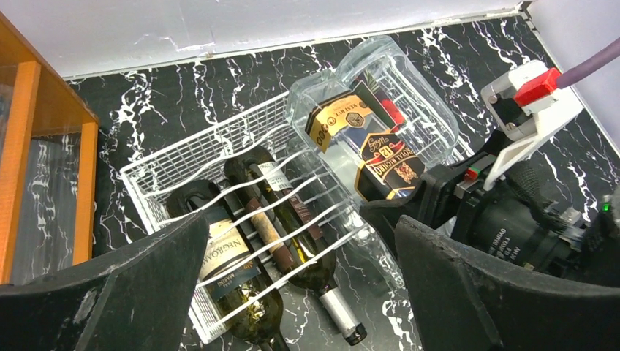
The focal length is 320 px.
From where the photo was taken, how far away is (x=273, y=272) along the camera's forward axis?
0.45 metres

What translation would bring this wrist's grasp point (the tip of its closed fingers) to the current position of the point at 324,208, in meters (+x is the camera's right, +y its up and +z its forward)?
(0.035, -0.028, 0.346)

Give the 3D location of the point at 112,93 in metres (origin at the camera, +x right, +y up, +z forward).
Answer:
(-0.332, 0.148, 0.543)

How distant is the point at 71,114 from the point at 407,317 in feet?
1.89

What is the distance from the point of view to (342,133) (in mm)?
314

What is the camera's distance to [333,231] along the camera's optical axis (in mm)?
487

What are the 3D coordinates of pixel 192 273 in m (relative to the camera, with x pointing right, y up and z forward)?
(-0.045, -0.038, 0.128)

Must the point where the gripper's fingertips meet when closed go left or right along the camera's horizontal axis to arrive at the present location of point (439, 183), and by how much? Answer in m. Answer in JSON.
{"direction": "right", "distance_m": 0.092}

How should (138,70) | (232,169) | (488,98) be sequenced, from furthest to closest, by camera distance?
1. (138,70)
2. (232,169)
3. (488,98)

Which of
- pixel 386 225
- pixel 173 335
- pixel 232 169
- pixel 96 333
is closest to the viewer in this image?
pixel 96 333

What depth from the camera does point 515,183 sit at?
8.53 inches

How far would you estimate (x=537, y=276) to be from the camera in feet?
0.24

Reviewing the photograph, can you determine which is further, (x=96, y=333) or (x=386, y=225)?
(x=386, y=225)

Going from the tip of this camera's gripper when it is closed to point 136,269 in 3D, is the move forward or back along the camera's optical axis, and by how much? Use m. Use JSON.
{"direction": "back", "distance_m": 0.064}

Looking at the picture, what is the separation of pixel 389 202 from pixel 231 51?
0.47 metres

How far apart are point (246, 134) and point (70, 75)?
1.084 ft

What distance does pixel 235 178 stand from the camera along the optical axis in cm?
43.3

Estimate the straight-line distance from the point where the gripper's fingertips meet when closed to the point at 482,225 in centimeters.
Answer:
15.3

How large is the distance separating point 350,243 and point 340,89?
0.23 m

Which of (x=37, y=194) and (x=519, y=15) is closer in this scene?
(x=37, y=194)

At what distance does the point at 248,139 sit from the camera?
533 mm

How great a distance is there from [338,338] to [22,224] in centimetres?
47.5

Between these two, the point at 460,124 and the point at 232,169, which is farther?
the point at 460,124

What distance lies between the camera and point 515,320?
0.209ft

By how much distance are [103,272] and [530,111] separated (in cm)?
21.8

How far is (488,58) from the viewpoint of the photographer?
65.5 cm

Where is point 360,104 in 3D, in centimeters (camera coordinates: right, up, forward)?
(6.1, 8.0, 34.2)
